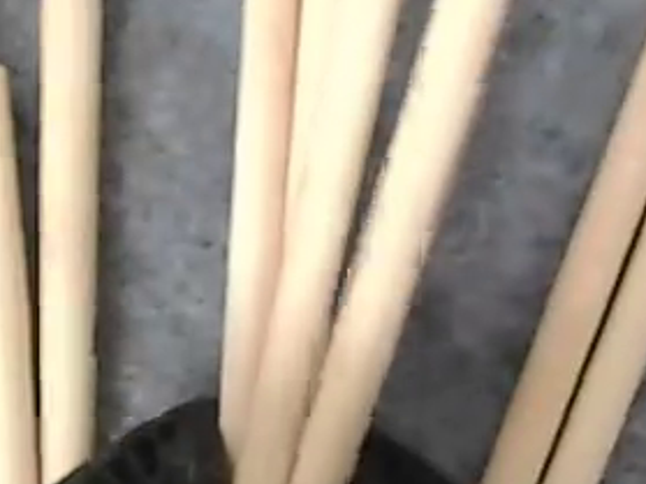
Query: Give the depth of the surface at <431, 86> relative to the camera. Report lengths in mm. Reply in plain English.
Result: It's 101 mm away.
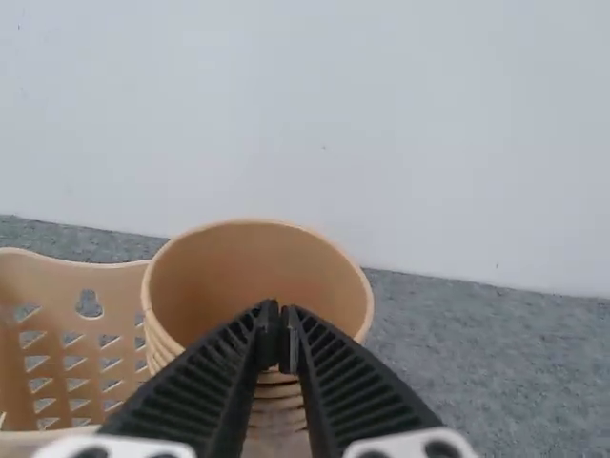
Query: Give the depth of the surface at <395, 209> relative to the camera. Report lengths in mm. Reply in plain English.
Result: It's 448 mm away.
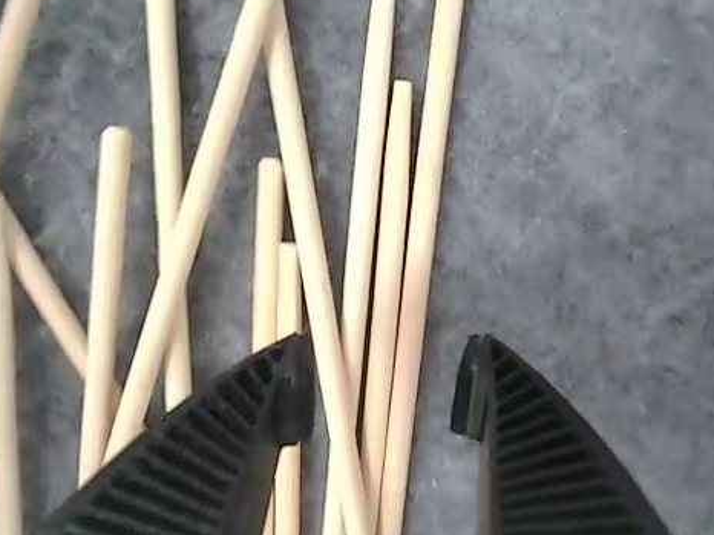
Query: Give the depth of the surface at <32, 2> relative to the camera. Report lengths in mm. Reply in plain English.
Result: It's 140 mm away.
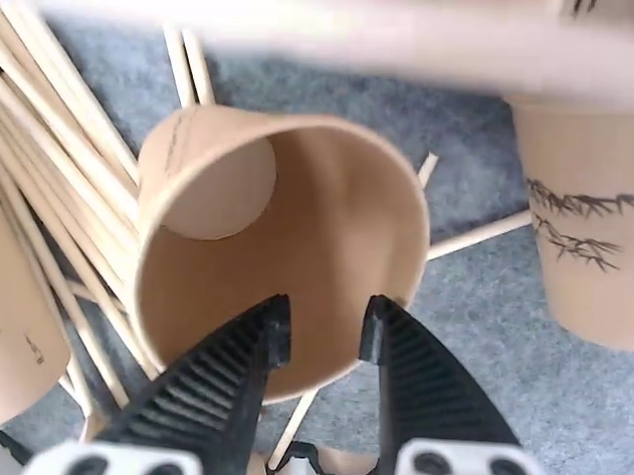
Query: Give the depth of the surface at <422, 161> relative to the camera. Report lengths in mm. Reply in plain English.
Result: It's 186 mm away.
